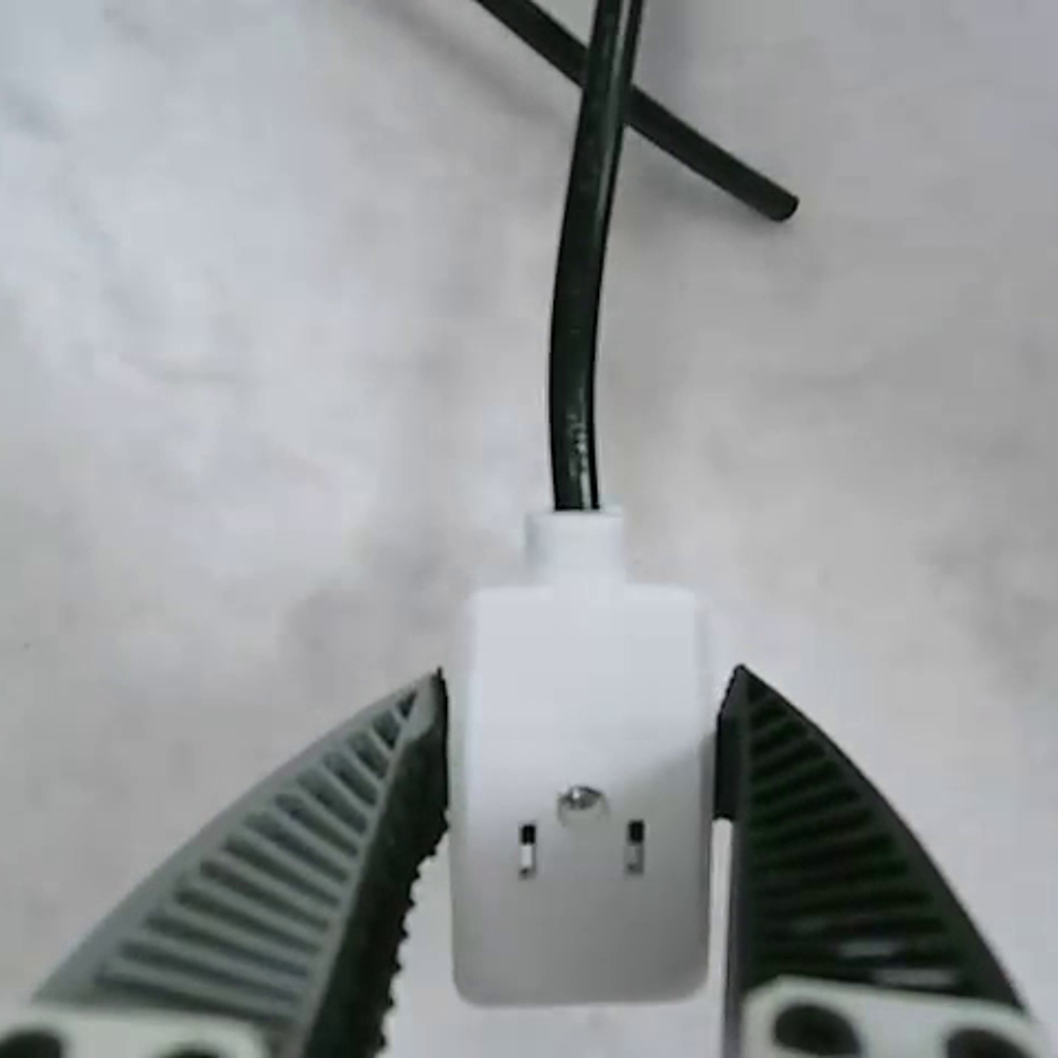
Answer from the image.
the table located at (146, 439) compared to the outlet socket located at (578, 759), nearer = the outlet socket
